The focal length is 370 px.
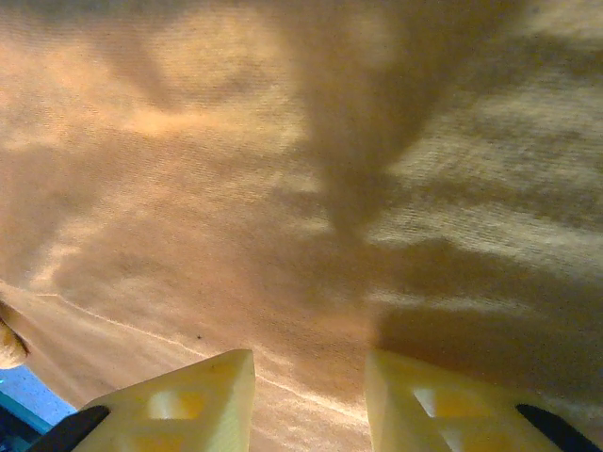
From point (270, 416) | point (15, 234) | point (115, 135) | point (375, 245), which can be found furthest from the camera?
point (15, 234)

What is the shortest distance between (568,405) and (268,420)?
100 millimetres

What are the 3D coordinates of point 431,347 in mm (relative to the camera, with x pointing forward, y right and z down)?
(86, 30, 28)

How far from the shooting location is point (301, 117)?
0.076 meters

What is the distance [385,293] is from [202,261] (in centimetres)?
5.5

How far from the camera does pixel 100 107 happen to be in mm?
100

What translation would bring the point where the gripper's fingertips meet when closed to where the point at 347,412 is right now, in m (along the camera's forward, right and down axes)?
(0.019, 0.012, 0.021)

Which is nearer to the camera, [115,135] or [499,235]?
[499,235]

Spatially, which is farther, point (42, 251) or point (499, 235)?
point (42, 251)

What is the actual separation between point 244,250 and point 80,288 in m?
0.087

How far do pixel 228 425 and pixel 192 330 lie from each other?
62 millimetres

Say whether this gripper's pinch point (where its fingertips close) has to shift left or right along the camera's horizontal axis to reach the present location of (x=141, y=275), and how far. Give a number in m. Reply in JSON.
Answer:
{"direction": "left", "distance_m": 0.056}

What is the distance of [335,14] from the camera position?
0.063 m

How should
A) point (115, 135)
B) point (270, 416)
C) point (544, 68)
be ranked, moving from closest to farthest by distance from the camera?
point (544, 68) → point (115, 135) → point (270, 416)

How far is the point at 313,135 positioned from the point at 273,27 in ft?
0.070

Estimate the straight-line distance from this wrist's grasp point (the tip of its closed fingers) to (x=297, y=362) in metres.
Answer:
0.016

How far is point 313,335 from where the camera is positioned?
10.2 cm

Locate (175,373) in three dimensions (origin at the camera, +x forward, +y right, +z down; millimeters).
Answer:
(76, -26, 30)

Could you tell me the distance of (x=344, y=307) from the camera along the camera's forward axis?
93mm

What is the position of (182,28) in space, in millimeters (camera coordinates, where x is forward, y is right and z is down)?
(76, -25, -42)

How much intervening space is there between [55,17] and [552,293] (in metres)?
0.126

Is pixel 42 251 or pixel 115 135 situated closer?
pixel 115 135

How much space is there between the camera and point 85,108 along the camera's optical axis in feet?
0.337

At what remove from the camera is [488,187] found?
0.067 m

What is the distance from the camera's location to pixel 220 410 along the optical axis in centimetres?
6.3

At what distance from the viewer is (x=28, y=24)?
0.092 m

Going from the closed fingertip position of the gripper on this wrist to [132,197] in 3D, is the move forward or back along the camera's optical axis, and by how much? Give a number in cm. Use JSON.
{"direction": "forward", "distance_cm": 1.8}
